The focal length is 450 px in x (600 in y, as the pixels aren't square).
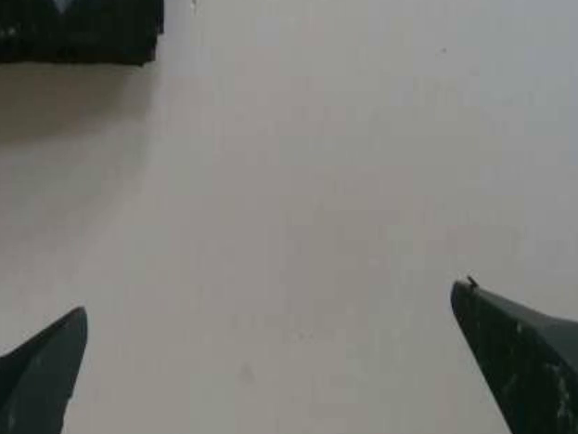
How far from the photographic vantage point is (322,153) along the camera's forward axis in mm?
474

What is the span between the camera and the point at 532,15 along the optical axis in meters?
0.472

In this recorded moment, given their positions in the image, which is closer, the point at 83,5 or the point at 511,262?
the point at 83,5

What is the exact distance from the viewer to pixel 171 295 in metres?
0.489

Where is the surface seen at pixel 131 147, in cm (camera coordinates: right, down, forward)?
(-15.7, -5.2, 44.0)

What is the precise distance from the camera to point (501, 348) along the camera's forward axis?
10.7cm

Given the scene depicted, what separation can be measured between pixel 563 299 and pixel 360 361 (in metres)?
0.244

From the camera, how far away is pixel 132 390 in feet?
1.682

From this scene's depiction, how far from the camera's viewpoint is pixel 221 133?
452mm

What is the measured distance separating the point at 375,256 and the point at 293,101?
160mm

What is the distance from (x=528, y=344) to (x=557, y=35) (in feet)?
1.514

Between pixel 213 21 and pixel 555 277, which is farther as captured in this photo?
pixel 555 277

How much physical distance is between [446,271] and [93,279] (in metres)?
0.394

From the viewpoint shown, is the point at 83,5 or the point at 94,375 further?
the point at 94,375

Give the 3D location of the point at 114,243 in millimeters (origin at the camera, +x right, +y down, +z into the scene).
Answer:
(-185, 20, 462)

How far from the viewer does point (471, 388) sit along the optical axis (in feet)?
1.920

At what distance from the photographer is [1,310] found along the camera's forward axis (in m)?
0.460

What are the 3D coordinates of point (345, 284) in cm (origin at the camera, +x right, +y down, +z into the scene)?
(6.2, 5.8, 52.0)

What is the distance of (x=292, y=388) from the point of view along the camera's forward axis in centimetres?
54.7

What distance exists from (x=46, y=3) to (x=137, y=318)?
259mm

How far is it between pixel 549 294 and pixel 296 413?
0.315 meters
